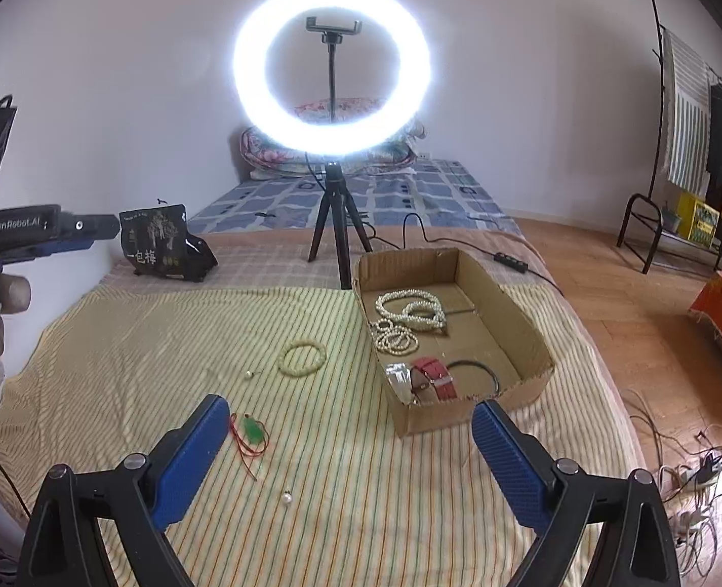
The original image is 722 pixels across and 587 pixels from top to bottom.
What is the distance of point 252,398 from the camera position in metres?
0.316

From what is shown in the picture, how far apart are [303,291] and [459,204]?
65.1cm

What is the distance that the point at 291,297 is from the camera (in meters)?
0.471

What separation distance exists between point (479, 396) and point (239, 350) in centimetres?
29.5

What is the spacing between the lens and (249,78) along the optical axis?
0.327m

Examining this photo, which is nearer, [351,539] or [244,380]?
[351,539]

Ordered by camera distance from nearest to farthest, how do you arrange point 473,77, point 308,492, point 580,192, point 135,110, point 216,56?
point 308,492, point 135,110, point 216,56, point 473,77, point 580,192

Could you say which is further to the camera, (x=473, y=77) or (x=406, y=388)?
(x=473, y=77)

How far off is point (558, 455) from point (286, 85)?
1822 millimetres

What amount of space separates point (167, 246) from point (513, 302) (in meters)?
0.587

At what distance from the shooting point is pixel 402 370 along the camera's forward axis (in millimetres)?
341

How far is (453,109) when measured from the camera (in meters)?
1.424

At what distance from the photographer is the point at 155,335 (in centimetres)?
40.3

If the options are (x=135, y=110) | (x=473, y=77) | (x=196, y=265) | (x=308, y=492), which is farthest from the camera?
(x=473, y=77)

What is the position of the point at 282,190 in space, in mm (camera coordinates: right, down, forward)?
(-283, -381, 1073)

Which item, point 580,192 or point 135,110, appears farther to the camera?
point 580,192

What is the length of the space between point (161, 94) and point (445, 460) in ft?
3.604

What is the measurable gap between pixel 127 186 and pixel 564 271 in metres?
1.652

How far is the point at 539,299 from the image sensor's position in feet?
1.445

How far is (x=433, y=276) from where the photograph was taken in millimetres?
480

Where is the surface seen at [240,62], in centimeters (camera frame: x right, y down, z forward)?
(-15.5, -31.3, 30.7)

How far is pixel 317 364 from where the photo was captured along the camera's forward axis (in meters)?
0.351

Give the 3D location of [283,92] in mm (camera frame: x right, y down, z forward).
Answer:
(-408, -1104, 1404)
